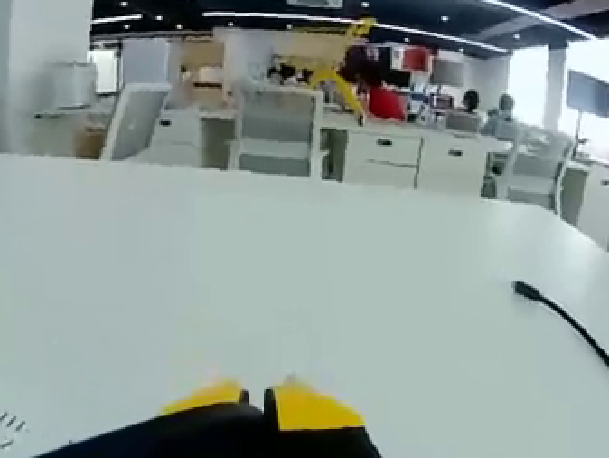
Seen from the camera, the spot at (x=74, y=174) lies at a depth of 59cm.
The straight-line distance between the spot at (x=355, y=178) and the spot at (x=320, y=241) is 167cm.
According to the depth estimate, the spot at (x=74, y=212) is 42cm from the camera.
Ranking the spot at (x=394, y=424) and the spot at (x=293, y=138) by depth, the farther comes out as the spot at (x=293, y=138).
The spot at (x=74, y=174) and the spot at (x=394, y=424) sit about 64cm from each other.
